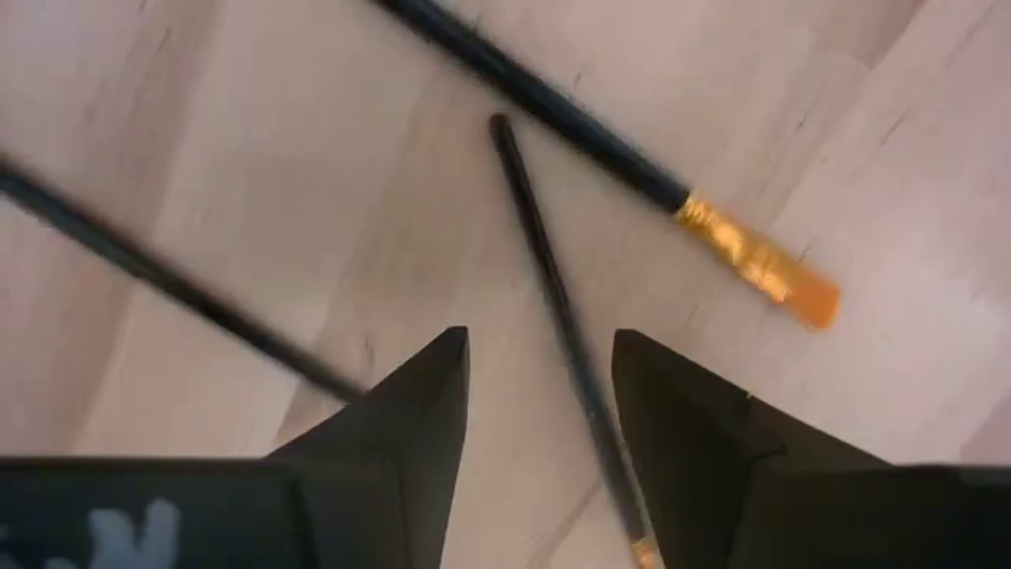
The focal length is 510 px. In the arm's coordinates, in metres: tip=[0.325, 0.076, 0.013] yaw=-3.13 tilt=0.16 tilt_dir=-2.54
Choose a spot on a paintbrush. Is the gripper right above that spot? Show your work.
Paintbrush: pixel (556, 301)
Going straight down, the gripper lands at: (529, 333)
Error right in the image: about 0.006 m
Error up in the image: about 0.009 m
Image right, in the arm's axes = (cos(yaw), sin(yaw)) = (cos(-3.13), sin(-3.13)) = (-1.000, -0.012)
Image up, in the arm's axes = (-sin(yaw), cos(yaw)) = (0.012, -1.000)
Move = error right * image right + error up * image up = 0.006 * (-1.000, -0.012) + 0.009 * (0.012, -1.000) = (-0.006, -0.009) m
New position = tip + move = (0.325, 0.076) + (-0.006, -0.009) = (0.319, 0.067) m
Length of the move = sqrt((-0.006)^2 + (-0.009)^2) = 0.011 m
Lined up (within 0.02 m)? 0.011 < 0.02, so yes
